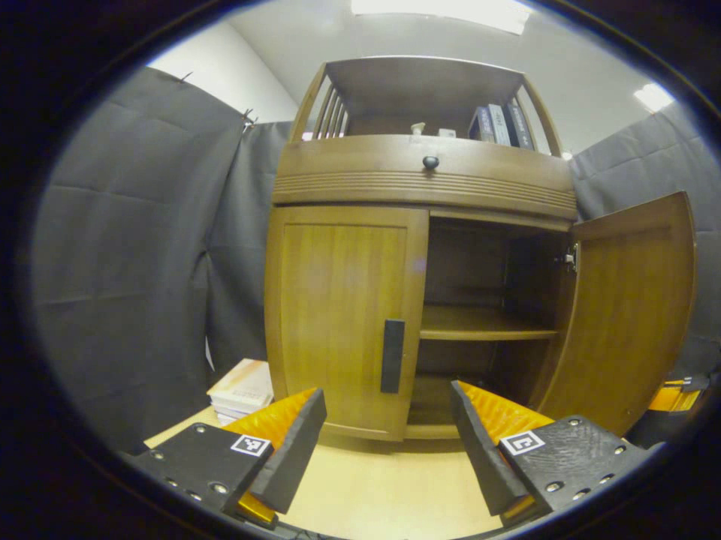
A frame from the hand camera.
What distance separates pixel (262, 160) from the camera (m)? Pixel (262, 160) sits about 1.035 m away.
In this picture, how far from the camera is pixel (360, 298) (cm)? 39.4 cm.
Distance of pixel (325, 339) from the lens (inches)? Roughly 16.2 in.
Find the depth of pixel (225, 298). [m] It's about 0.965 m away.
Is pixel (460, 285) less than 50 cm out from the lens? no
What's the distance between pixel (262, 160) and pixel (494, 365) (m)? ~1.428 m
